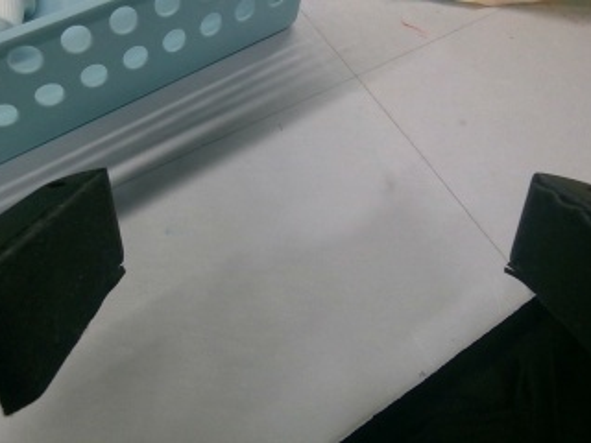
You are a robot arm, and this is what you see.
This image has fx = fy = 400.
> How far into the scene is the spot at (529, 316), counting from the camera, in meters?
0.133 m
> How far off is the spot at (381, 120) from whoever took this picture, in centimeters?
15.8 cm
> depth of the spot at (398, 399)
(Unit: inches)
4.7 in
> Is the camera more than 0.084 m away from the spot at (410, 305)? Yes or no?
yes
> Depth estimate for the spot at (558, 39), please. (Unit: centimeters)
18.7 cm
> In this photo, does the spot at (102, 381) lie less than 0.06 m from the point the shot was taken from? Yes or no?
no
